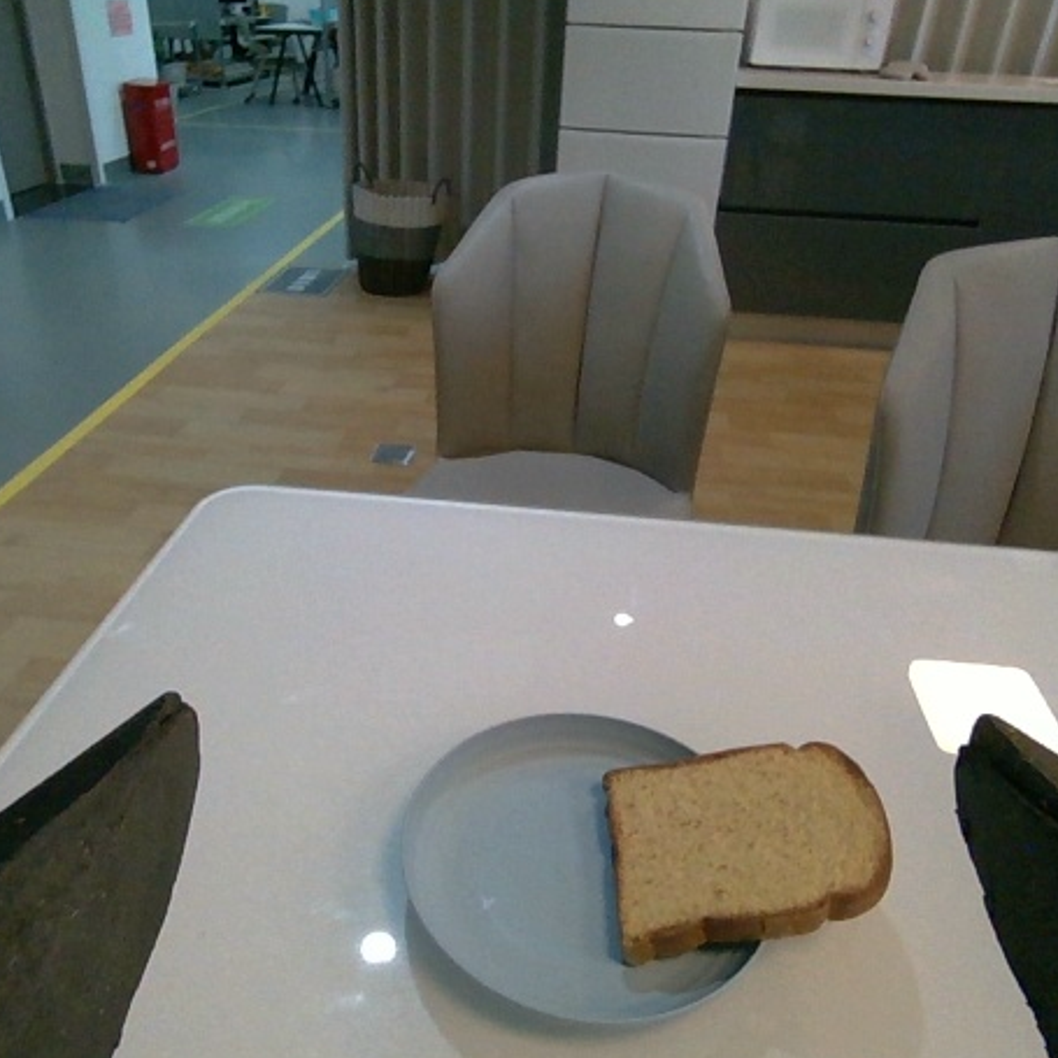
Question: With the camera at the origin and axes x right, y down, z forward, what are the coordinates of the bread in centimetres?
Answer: (13.0, 15.7, 47.7)

